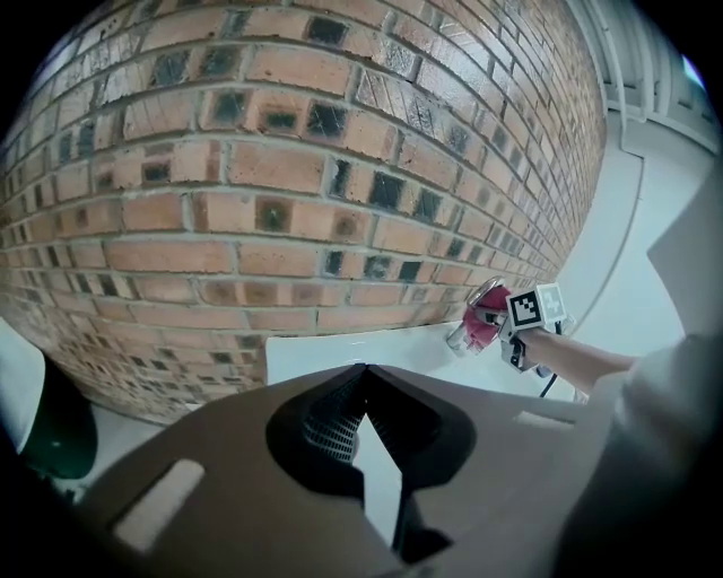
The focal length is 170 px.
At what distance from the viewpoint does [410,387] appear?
7.5 cm

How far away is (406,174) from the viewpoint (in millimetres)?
206

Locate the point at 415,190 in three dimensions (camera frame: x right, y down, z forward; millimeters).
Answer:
(76, -140, 224)

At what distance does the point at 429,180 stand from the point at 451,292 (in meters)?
0.286

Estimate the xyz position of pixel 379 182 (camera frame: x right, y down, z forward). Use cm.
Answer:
(2.1, -13.7, 20.3)

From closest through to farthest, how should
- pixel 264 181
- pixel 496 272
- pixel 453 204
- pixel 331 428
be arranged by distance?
1. pixel 331 428
2. pixel 264 181
3. pixel 453 204
4. pixel 496 272

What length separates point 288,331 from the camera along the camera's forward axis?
0.301 m

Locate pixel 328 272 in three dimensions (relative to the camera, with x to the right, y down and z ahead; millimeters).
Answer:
(-54, -21, 259)

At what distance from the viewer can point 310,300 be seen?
0.911 feet

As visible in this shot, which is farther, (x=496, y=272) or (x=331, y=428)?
(x=496, y=272)

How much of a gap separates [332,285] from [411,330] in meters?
0.263

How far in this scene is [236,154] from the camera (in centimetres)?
13.1

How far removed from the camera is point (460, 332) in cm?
43.4

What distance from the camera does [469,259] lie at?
14.04 inches

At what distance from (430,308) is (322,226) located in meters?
0.331

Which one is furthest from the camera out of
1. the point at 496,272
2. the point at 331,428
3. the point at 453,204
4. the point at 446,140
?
the point at 496,272

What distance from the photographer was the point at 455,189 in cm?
24.1

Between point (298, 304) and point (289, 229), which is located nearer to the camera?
point (289, 229)

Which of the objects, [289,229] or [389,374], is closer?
[389,374]

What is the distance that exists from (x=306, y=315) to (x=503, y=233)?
0.493m

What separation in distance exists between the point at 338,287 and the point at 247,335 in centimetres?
19.5

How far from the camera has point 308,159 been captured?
0.534ft

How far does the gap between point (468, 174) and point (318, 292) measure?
325mm
